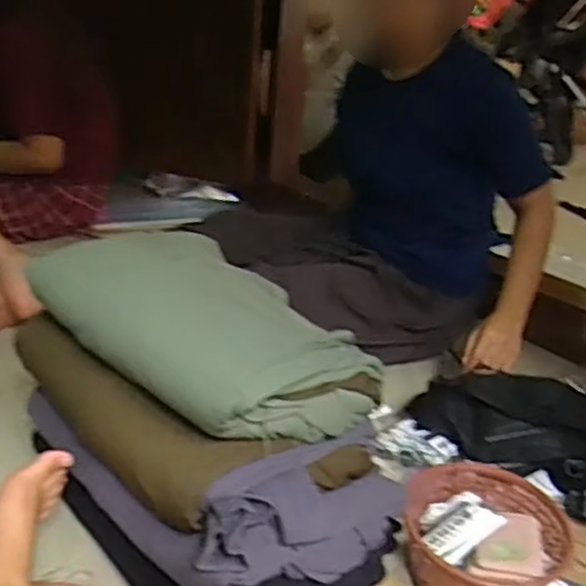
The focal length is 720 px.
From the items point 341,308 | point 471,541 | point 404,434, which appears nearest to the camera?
point 471,541

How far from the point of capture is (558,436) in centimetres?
93.5

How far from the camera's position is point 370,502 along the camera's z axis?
2.537 feet

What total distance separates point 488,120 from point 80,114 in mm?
1003

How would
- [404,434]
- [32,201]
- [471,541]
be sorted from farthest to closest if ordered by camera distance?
[32,201], [404,434], [471,541]

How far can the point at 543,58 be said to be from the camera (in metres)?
2.620

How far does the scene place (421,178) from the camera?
1156 millimetres

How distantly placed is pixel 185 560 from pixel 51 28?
1.350 m

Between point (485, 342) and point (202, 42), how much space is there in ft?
3.360

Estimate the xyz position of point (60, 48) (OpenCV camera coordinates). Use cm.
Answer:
(-52.8, -55.7, 162.8)

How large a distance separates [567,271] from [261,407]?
1.092 meters

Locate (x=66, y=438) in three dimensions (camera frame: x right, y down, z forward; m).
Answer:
(-0.266, 0.171, 0.850)

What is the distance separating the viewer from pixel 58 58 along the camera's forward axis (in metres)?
1.636

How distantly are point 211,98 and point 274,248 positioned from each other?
66.4 centimetres

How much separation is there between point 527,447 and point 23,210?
1.152 m

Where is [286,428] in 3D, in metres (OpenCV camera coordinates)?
(-0.007, 0.131, 0.698)

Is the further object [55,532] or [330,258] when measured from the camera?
[330,258]

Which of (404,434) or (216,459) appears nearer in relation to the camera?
(216,459)

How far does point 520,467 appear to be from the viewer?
966 mm

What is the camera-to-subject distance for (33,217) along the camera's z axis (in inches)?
62.04

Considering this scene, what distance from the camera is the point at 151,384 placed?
2.376 ft

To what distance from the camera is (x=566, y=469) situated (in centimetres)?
94.1

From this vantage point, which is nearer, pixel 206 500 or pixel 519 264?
pixel 206 500
